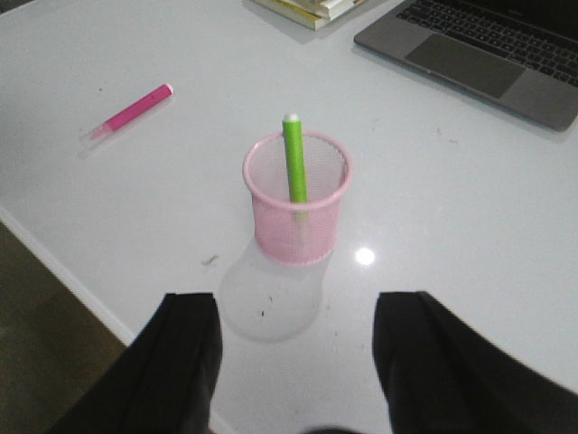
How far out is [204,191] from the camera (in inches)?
18.80

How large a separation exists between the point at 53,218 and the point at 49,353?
89.8cm

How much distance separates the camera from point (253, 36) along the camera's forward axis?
2.169 ft

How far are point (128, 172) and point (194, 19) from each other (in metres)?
0.32

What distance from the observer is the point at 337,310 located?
39.2cm

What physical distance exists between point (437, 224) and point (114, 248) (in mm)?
320

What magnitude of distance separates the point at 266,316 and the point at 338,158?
15.0 centimetres

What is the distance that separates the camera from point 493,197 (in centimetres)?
46.9

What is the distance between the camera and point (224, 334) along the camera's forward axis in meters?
0.38

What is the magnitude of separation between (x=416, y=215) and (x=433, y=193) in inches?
1.45

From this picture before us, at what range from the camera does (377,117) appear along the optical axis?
548 millimetres

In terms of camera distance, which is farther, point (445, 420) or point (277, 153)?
point (277, 153)

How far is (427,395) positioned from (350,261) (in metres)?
0.34

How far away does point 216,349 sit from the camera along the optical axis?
109 mm

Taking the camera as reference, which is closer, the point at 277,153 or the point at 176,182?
the point at 277,153

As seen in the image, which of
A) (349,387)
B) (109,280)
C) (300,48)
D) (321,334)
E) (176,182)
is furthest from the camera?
(300,48)

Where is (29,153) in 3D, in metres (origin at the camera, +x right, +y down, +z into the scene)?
(-0.295, -0.061, 0.515)

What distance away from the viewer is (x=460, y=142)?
520mm

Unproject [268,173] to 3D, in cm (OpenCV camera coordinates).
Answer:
(-1.6, -3.0, 40.2)

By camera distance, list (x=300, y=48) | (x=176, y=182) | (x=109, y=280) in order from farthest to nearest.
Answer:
(x=300, y=48), (x=176, y=182), (x=109, y=280)

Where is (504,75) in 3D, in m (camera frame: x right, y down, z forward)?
(0.284, -0.170, 0.584)

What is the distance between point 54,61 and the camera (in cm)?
62.4

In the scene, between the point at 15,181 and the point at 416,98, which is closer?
the point at 15,181
